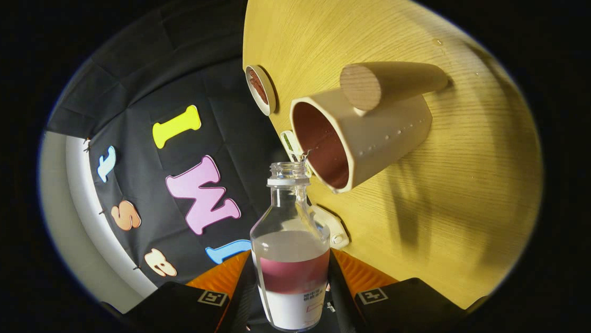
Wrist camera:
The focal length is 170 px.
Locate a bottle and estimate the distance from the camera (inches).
[290, 247], 4 inches
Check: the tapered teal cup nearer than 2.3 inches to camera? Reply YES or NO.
I don't see a tapered teal cup.
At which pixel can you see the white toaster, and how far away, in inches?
I can't spot any white toaster.
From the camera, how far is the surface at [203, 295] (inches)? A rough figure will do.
2 inches
